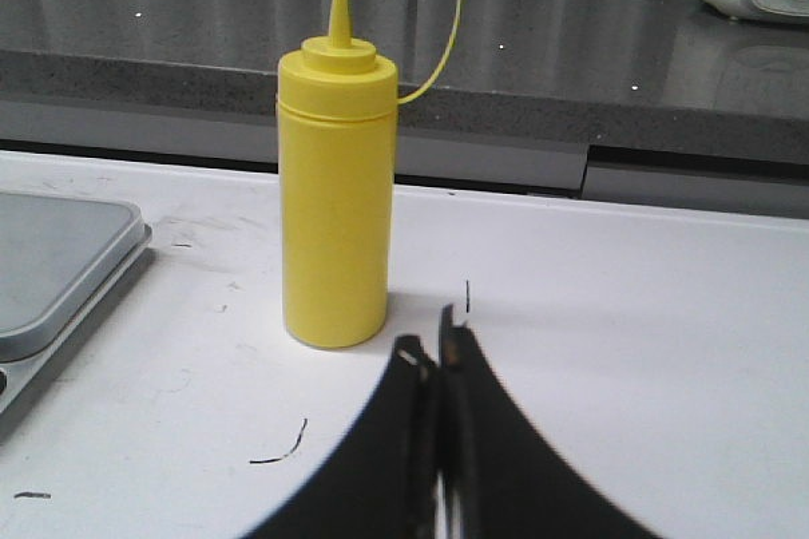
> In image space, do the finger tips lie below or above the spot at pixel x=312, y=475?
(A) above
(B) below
A
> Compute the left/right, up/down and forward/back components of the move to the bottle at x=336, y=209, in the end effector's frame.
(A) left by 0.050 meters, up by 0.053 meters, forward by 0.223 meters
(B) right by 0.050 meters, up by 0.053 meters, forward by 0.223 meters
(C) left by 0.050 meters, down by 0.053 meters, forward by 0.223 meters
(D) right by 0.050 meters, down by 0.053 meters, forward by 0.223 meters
C
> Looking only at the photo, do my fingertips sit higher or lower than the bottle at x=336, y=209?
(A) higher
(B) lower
B
